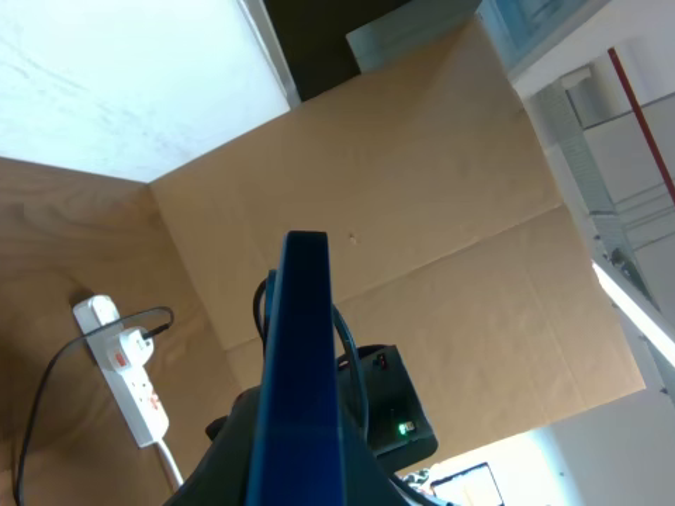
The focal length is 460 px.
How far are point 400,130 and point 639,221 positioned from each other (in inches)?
95.56

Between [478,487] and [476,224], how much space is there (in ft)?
7.28

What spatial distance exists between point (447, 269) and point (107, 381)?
2.145ft

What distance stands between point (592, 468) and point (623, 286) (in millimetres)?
1292

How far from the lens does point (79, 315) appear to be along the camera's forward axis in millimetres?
557

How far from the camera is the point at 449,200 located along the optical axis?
92.7cm

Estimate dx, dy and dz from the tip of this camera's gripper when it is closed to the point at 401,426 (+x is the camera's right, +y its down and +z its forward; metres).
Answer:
(0.044, 0.063, 0.162)

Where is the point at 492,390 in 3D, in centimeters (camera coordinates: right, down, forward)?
(31.5, 28.0, 96.1)

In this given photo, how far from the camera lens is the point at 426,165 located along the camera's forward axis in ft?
3.02

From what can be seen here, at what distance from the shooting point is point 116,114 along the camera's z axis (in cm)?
58.7

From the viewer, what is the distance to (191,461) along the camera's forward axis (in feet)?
2.23

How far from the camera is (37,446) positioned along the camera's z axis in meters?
0.42

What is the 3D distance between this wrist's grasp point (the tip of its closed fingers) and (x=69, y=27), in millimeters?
433

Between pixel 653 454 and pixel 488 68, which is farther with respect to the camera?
pixel 653 454

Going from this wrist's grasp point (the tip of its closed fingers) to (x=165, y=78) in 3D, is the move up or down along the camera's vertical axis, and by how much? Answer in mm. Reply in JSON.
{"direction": "up", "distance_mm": 254}

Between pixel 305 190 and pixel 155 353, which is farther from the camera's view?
pixel 305 190

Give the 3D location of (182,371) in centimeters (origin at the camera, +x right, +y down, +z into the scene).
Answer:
(-27.1, 20.7, 77.4)

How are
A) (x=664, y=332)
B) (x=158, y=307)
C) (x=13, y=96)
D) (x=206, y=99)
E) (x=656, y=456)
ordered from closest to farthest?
1. (x=13, y=96)
2. (x=206, y=99)
3. (x=158, y=307)
4. (x=664, y=332)
5. (x=656, y=456)

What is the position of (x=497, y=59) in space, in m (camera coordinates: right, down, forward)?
(0.300, -0.367, 0.892)

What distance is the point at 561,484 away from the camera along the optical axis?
3.15 metres

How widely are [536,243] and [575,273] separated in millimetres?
94

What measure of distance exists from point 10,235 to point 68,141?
16.2 centimetres

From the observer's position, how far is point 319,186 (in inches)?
37.05

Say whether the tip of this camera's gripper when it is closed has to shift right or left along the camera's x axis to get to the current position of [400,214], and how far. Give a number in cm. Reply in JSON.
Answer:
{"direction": "right", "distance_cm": 13.3}

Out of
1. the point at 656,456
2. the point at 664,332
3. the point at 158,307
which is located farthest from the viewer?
the point at 656,456

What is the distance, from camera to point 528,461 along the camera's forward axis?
3.15m

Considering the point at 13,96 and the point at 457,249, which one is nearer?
the point at 13,96
